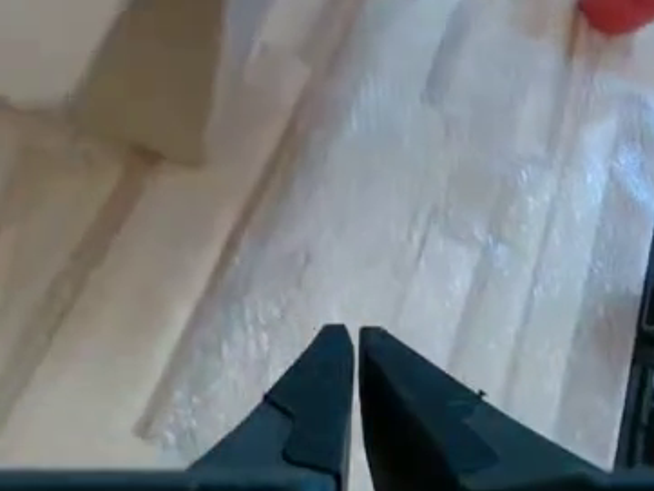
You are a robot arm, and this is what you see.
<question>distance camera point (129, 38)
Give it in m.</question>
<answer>approx. 0.306 metres</answer>
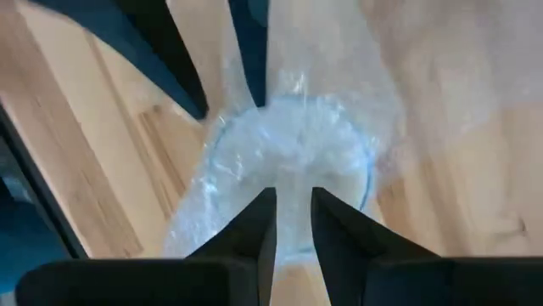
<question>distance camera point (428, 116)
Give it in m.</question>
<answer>approx. 0.248 metres</answer>
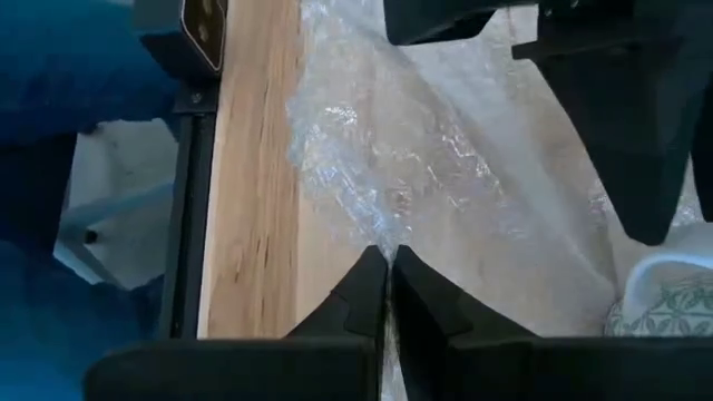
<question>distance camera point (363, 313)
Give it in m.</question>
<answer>approx. 0.065 metres</answer>
